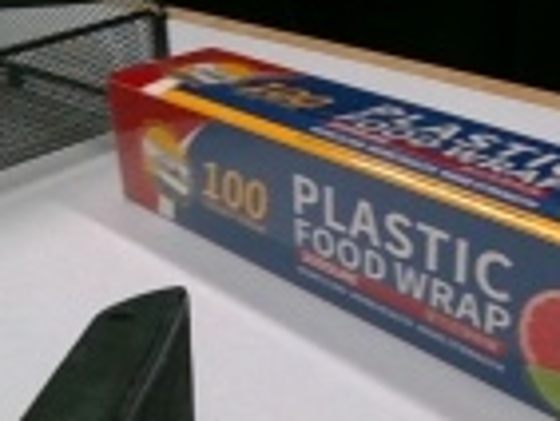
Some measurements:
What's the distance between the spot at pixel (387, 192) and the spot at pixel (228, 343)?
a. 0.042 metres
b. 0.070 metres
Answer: b
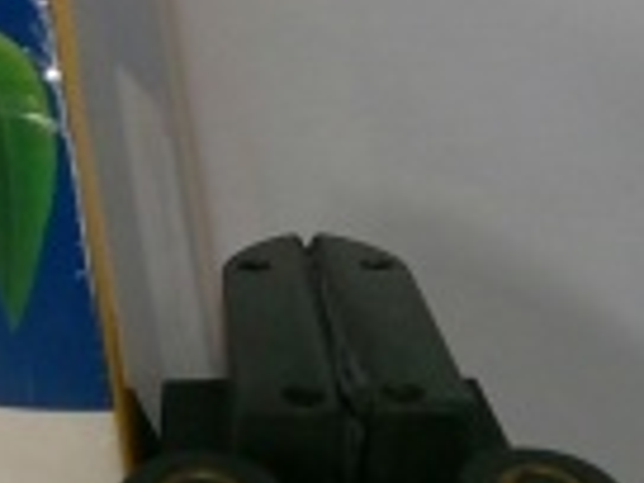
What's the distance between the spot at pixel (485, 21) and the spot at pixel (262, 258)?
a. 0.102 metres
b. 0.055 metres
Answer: b
